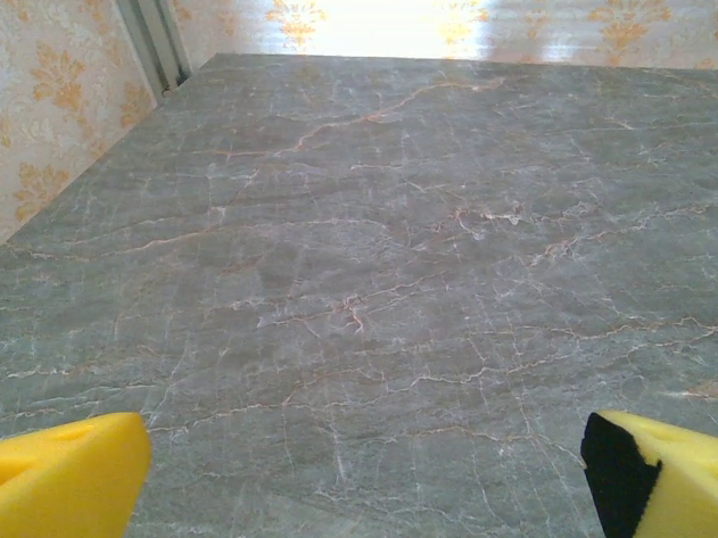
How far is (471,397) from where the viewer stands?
0.183m

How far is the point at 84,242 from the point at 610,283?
0.962 feet

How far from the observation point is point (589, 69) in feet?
1.248

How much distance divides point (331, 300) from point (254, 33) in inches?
13.58

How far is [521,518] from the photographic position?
0.151m

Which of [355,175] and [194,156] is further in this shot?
[194,156]

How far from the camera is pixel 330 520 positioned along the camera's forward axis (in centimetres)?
15.4

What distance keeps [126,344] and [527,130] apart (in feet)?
0.950

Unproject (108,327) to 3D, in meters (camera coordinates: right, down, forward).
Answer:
(-0.125, 0.029, 0.220)

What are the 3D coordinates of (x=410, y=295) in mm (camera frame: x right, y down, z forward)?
(25, 13, 222)

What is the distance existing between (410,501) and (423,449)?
1.9cm

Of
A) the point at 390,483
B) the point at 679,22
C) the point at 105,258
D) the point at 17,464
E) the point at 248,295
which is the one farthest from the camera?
the point at 679,22

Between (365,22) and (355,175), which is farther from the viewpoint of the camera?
(365,22)

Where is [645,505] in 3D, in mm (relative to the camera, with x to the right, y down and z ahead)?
(47, 39, 73)

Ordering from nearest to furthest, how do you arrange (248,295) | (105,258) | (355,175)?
(248,295)
(105,258)
(355,175)

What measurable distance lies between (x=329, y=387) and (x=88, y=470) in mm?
119

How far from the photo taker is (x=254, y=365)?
0.654ft

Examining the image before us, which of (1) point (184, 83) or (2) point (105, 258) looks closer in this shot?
(2) point (105, 258)

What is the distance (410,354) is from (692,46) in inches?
14.88

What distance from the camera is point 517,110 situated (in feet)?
1.114

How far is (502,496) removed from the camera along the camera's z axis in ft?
0.513

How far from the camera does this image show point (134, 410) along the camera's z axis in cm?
18.8

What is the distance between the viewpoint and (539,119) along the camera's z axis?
0.328 meters
